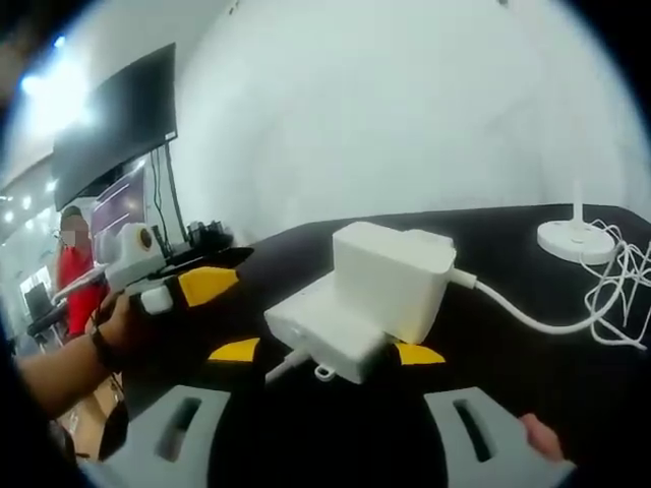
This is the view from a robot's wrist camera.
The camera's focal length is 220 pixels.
the plug at (392, 280) observed depth = 0.097 m.
closest between pixel (214, 379) and pixel (338, 232) = Pixel (214, 379).
z offset pixel (212, 227) from pixel (461, 148) = 0.795 m.
z offset pixel (294, 131) from pixel (244, 320) = 0.545 m.
pixel (459, 198) → the plug at (392, 280) length = 0.533 m.
depth at pixel (459, 198) = 0.494 m.
pixel (461, 148) to pixel (214, 379) dist = 0.626 m.
